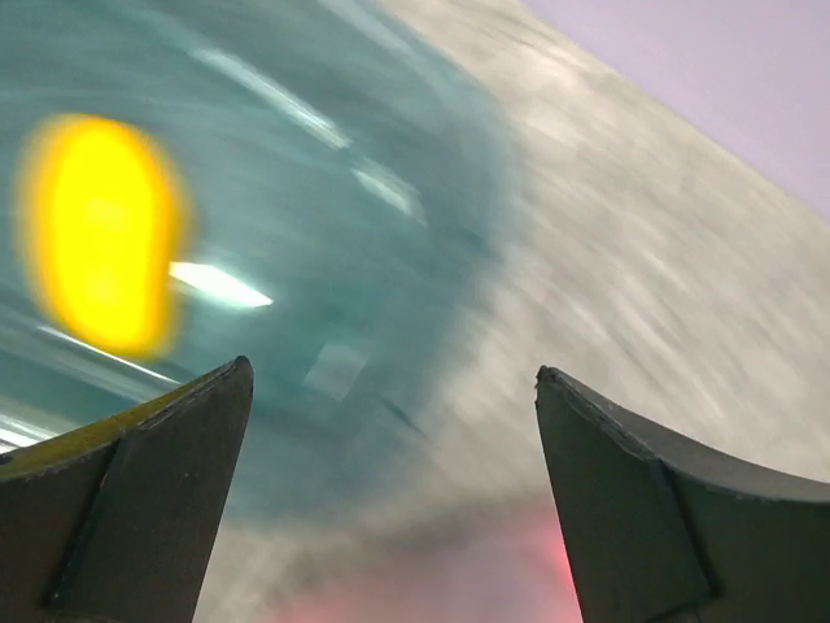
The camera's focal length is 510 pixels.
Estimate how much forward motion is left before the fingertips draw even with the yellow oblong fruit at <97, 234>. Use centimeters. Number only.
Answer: 10.3
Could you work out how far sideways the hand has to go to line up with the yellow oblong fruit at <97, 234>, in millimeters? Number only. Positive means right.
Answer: -150
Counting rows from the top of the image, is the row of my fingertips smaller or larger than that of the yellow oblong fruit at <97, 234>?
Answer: larger
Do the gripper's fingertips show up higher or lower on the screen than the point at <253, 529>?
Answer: higher
